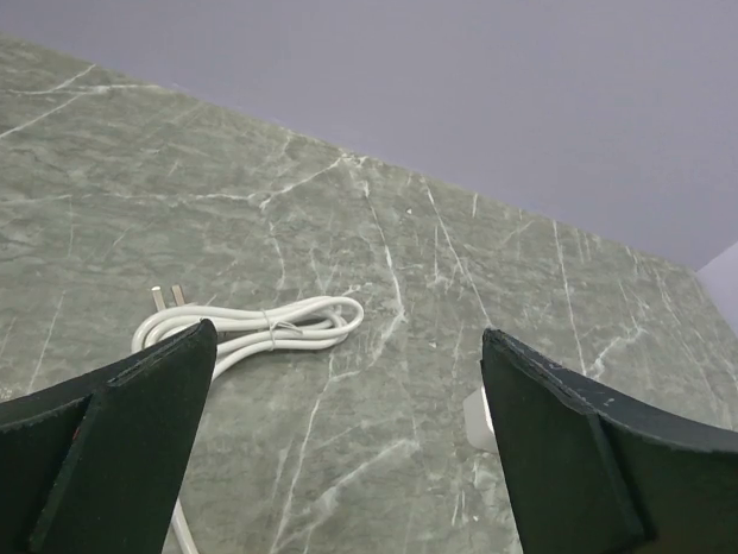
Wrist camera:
The point at (x=611, y=277) further away than the point at (x=628, y=516)? Return a boolean.
=> true
What's the camera's distance to the point at (x=184, y=296)? Report lengths in centimetres. Just the number.
=> 37.6
How far back from the lens is the point at (x=382, y=397)? Report lengths in centimetres. Just the number.
=> 39.4
Guess how far the point at (x=705, y=181) is from the lens. Report lengths in centimetres. Just the number.
=> 71.0
